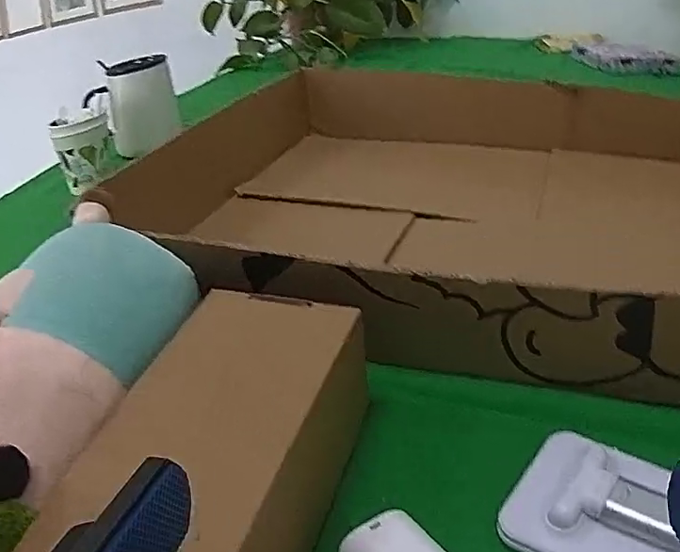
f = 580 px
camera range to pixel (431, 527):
23 centimeters
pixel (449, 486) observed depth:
24 centimeters
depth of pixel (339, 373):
25 centimeters
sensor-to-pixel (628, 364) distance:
25 centimeters
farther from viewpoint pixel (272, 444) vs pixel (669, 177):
Pixel (669, 177)
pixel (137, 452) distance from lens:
21 centimeters
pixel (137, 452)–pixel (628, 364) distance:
23 centimeters
